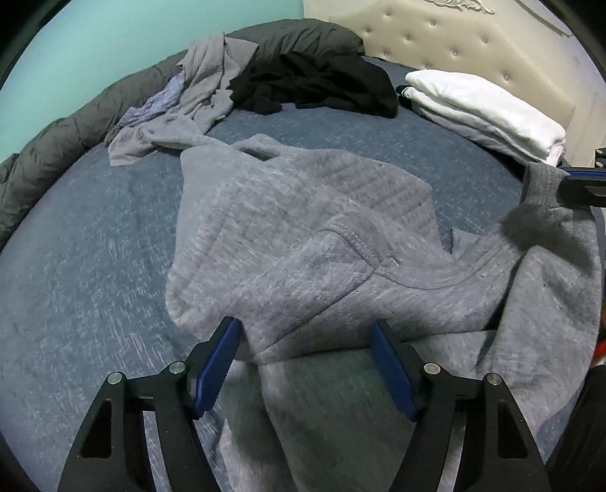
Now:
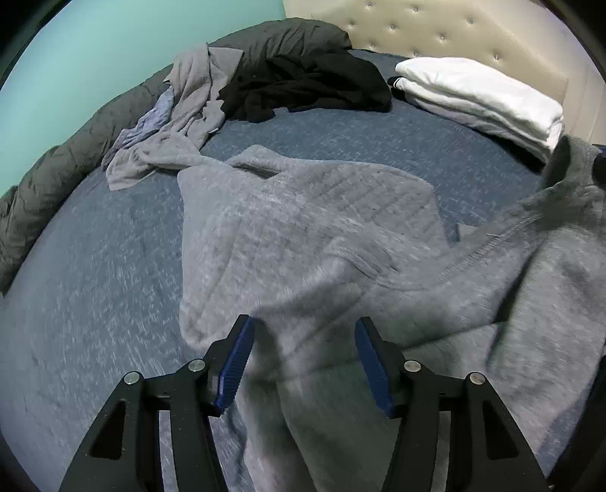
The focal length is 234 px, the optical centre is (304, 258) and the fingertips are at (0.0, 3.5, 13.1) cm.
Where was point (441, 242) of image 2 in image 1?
[436, 241]
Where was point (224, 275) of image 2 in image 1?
[215, 244]
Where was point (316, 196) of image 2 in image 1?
[318, 176]
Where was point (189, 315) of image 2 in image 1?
[175, 284]
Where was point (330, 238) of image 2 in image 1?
[329, 215]
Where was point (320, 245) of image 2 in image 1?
[318, 220]
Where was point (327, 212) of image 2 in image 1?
[328, 189]
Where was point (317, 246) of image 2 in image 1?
[315, 221]
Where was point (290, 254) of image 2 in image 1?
[286, 227]
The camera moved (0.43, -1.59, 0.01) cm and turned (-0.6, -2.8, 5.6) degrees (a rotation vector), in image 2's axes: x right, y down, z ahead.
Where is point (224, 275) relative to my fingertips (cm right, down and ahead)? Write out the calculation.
Same point in image 1: (215, 244)
Lens distortion: small
Without the rotation = (215, 244) rotated by (0.6, 2.8, -5.6) degrees = (227, 250)
Parallax in y = 250 - 275 = -25 px
Pixels from centre = 250 - 258 = -8 px
Depth = (focal length × move down - pixels from centre × move ahead) / parallax = (234 × (-1.59) - (-8) × 0.01) / (-25) = (-372.06 - (-0.08)) / (-25) = -371.98 / (-25) = 14.9 cm
Right of the camera ≈ -5.3 cm
Down from the camera ≈ 1.1 cm
From the fingertips = (right, down, depth) - fingertips = (-5.3, 1.1, 14.9) - (0.0, 3.5, 13.1) = (-5.3, -2.4, 1.8) cm
If I closed now, would that point be between the fingertips? no
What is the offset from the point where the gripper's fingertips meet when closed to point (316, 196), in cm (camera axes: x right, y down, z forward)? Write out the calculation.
Same point in image 1: (318, 176)
Lens distortion: small
Without the rotation = (318, 176) rotated by (0.6, 2.8, -5.6) degrees = (321, 171)
Parallax in y = 171 - 196 = -25 px
Pixels from centre = 171 - 258 = -87 px
Depth = (focal length × move down - pixels from centre × move ahead) / parallax = (234 × (-1.59) - (-87) × 0.01) / (-25) = (-372.06 - (-0.87)) / (-25) = -371.19 / (-25) = 14.8 cm
Right of the camera ≈ 0.8 cm
Down from the camera ≈ -4.1 cm
From the fingertips = (right, down, depth) - fingertips = (0.8, -4.1, 14.8) - (0.0, 3.5, 13.1) = (0.8, -7.6, 1.7) cm
If I closed now, would that point be between the fingertips? no
